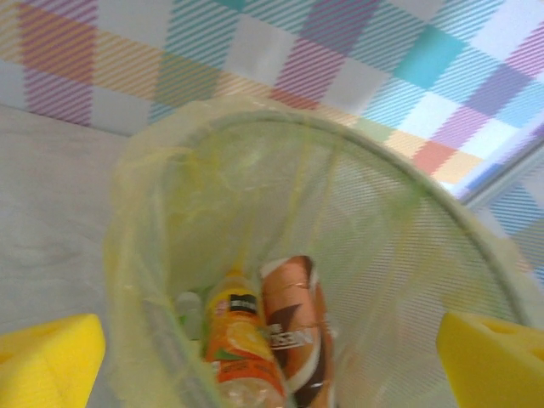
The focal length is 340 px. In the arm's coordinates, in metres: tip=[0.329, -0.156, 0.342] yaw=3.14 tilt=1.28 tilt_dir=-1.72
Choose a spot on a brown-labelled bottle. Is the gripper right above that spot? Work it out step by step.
Brown-labelled bottle: pixel (296, 327)
Where the gripper would land: (216, 382)
Gap right in the picture ≈ 0.097 m
Gap up in the picture ≈ 0.085 m
Picture right, in the arm's axes = (cos(yaw), sin(yaw)) = (cos(3.14), sin(3.14)) = (-1.000, 0.002)
Picture up, in the arm's axes = (-sin(yaw), cos(yaw)) = (-0.002, -1.000)
Move = gap right × picture right + gap up × picture up = 0.097 × (-1.000, 0.002) + 0.085 × (-0.002, -1.000) = (-0.097, -0.085) m
New position = tip + move = (0.329, -0.156) + (-0.097, -0.085) = (0.232, -0.241) m
Length of the move = √((-0.097)² + (-0.085)²) = 0.129 m
Lined up (within 0.02 m)? 0.129 ≥ 0.02, so no
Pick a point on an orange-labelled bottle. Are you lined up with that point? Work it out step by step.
Orange-labelled bottle: pixel (233, 344)
Where the gripper would land: (216, 382)
Gap right in the picture ≈ 0.047 m
Gap up in the picture ≈ 0.067 m
Picture right, in the arm's axes = (cos(yaw), sin(yaw)) = (cos(3.14), sin(3.14)) = (-1.000, 0.002)
Picture up, in the arm's axes = (-sin(yaw), cos(yaw)) = (-0.002, -1.000)
Move = gap right × picture right + gap up × picture up = 0.047 × (-1.000, 0.002) + 0.067 × (-0.002, -1.000) = (-0.047, -0.067) m
New position = tip + move = (0.329, -0.156) + (-0.047, -0.067) = (0.282, -0.223) m
Length of the move = √((-0.047)² + (-0.067)²) = 0.082 m
Lined up (within 0.02 m)? 0.082 ≥ 0.02, so no
